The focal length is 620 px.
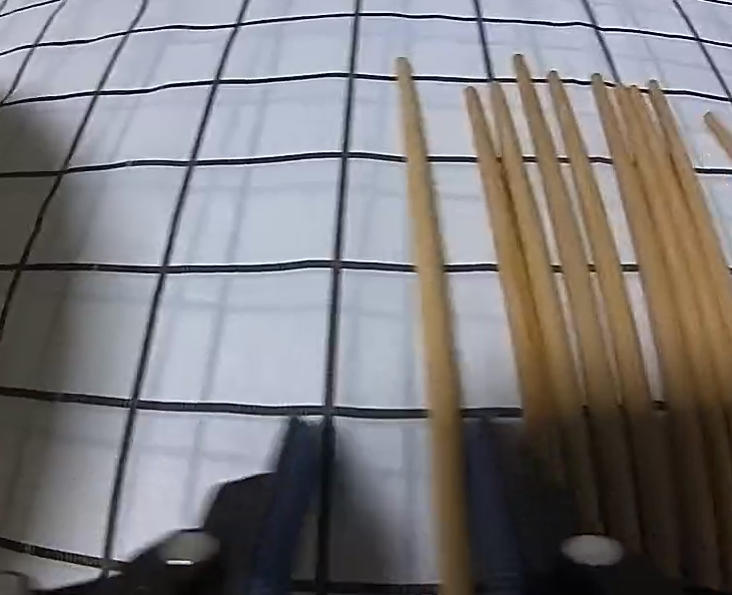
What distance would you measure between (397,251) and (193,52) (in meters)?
0.121

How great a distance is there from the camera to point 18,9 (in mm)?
246

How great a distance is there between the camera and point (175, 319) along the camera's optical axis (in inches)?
5.91

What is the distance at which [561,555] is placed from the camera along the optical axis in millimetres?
76

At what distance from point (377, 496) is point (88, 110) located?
16.6 cm

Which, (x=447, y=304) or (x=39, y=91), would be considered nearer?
(x=447, y=304)

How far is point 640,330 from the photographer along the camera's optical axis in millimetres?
141

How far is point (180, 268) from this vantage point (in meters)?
0.158

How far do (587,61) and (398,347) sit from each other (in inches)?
5.29

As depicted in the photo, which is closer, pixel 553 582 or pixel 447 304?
pixel 553 582

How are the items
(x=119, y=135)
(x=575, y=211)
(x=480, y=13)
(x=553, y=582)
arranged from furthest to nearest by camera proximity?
(x=480, y=13) > (x=119, y=135) > (x=575, y=211) > (x=553, y=582)

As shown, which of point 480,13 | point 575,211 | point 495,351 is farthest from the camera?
point 480,13

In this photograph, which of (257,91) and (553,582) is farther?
(257,91)

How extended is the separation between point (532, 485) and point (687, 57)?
0.636ft

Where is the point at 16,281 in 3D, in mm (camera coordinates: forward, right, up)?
(158, -102, 4)

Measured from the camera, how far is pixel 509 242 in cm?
15.5

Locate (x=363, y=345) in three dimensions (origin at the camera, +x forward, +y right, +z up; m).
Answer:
(0.144, 0.000, -0.011)

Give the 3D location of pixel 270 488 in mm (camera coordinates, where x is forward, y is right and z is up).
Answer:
(95, -15, -31)

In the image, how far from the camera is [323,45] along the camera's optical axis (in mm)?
208

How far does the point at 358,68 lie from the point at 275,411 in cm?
12.3

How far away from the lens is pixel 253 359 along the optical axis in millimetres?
143

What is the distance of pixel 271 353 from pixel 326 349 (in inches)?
0.52

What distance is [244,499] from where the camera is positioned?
3.60 inches
